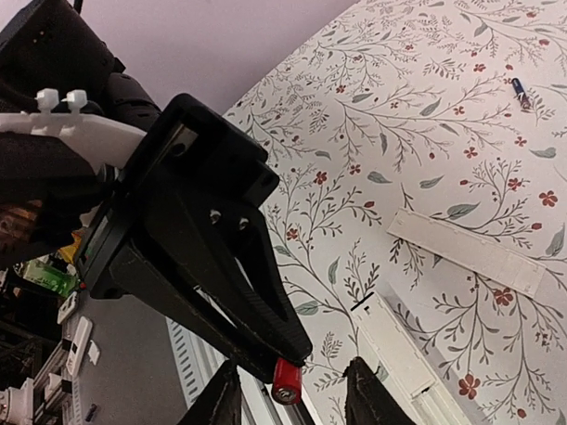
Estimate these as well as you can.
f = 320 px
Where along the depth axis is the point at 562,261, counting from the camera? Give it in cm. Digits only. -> 17.9
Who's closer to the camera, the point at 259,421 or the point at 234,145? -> point at 234,145
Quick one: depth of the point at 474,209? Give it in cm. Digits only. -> 24.8
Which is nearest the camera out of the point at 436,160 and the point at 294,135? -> point at 436,160
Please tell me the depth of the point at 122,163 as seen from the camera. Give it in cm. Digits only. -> 12.1
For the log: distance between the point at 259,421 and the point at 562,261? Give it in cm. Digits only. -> 30.7
